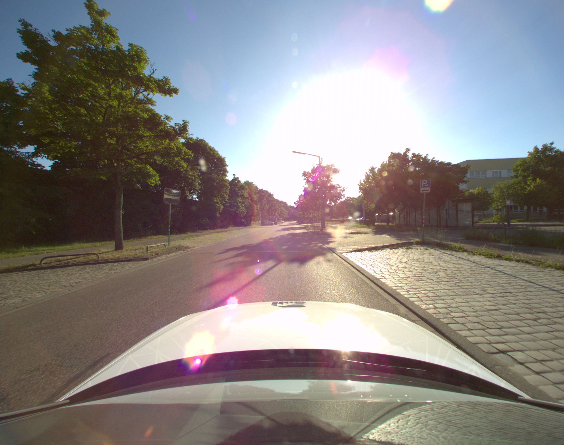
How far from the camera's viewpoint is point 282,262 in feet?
25.0

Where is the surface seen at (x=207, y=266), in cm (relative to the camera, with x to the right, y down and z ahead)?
(-269, 153, 721)

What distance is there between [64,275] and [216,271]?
4.63 meters

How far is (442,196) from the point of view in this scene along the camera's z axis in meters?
20.7

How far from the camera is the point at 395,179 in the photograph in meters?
26.1

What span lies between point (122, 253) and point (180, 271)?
4.83 metres

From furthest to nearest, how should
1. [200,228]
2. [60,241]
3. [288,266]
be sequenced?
[200,228] > [60,241] > [288,266]

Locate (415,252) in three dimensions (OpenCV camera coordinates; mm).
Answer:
(5276, 1256, 8627)

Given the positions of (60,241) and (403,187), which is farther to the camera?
(403,187)

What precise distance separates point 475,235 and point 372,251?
6184 mm

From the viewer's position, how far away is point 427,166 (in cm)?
2104

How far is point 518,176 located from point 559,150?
6480 mm

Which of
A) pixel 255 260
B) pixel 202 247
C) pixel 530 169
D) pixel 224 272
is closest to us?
pixel 224 272

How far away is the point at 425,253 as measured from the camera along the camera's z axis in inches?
324

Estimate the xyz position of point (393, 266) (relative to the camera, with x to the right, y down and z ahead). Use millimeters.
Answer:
(3222, 1346, 6312)

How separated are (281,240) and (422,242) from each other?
28.6 ft

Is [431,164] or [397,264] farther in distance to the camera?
[431,164]

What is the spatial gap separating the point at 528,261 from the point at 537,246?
2.83 metres

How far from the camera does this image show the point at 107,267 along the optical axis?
7.58m

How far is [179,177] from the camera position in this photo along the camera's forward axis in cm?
1995

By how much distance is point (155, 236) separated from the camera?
819 inches

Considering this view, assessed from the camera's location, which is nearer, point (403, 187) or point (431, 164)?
point (431, 164)

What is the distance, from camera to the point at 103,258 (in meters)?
8.55
